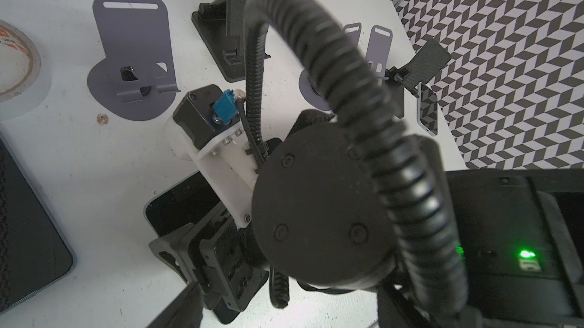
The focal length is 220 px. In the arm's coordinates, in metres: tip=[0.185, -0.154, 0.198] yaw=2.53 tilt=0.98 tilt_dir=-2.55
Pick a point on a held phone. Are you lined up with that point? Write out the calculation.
Held phone: pixel (180, 202)
Spot straight below the gripper: (285, 294)
Offset right in the picture ≈ -0.038 m
Offset up in the picture ≈ 0.075 m
Picture right, in the arm's axes = (cos(yaw), sin(yaw)) = (cos(2.53), sin(2.53)) = (-0.819, 0.574)
Picture up, in the arm's axes = (-sin(yaw), cos(yaw)) = (-0.574, -0.819)
Move = offset right * picture right + offset up * picture up = -0.038 * (-0.819, 0.574) + 0.075 * (-0.574, -0.819) = (-0.012, -0.083) m
Goal = tip + move = (0.185, -0.154) + (-0.012, -0.083) = (0.173, -0.237) m
Distance to move = sqrt((-0.012)^2 + (-0.083)^2) = 0.084 m
Lined up (within 0.02 m)? 0.084 >= 0.02, so no
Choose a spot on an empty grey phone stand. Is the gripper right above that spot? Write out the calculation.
Empty grey phone stand: pixel (135, 60)
Spot straight below the gripper: (285, 294)
Offset right in the picture ≈ -0.102 m
Offset up in the picture ≈ 0.186 m
Picture right, in the arm's axes = (cos(yaw), sin(yaw)) = (cos(2.53), sin(2.53)) = (-0.819, 0.574)
Picture up, in the arm's axes = (-sin(yaw), cos(yaw)) = (-0.574, -0.819)
Move = offset right * picture right + offset up * picture up = -0.102 * (-0.819, 0.574) + 0.186 * (-0.574, -0.819) = (-0.023, -0.211) m
Goal = tip + move = (0.185, -0.154) + (-0.023, -0.211) = (0.162, -0.365) m
Distance to move = sqrt((-0.023)^2 + (-0.211)^2) = 0.212 m
Lined up (within 0.02 m)? 0.212 >= 0.02, so no
